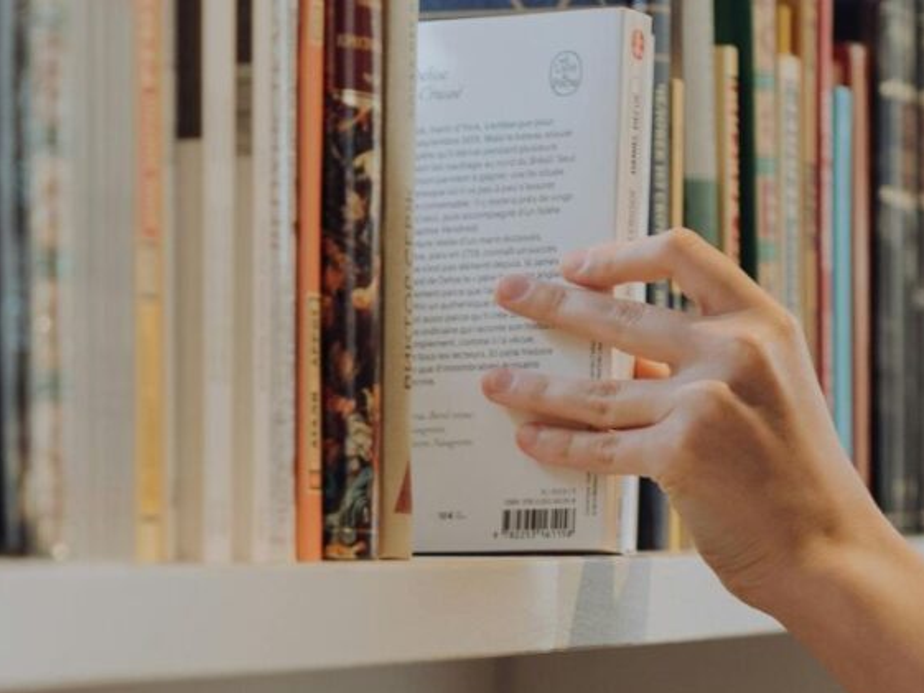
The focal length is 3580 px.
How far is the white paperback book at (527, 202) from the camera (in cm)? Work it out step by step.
Edges: (537, 10), (523, 555)
True span ≈ 17.9 cm
Span in pixels = √((537 - 523)² + (555 - 10)²) = 545 px
Depth = focal length · true span / span in pixels = 3580 · 17.9 / 545 = 117.6 cm
